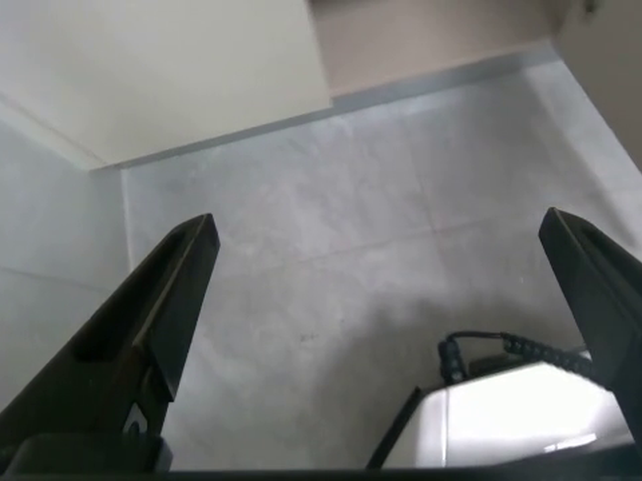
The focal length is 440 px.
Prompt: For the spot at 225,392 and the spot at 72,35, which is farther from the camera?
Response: the spot at 225,392

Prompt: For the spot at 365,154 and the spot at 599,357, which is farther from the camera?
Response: the spot at 365,154

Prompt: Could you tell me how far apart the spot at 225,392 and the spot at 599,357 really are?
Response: 67.9 centimetres

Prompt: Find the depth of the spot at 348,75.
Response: 65.8 centimetres

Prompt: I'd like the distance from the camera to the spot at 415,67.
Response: 65.2 centimetres

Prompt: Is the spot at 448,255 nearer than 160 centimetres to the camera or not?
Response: yep

